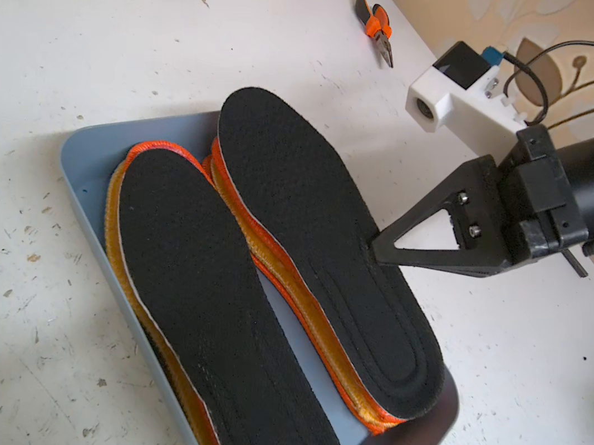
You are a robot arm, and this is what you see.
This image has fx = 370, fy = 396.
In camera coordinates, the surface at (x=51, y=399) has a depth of 0.175 m.
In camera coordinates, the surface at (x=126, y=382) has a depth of 0.197 m.
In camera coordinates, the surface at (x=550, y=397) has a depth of 0.385 m.
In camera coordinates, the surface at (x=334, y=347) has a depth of 0.248 m.
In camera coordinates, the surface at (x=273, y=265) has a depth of 0.263 m.
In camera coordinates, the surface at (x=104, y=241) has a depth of 0.231 m.
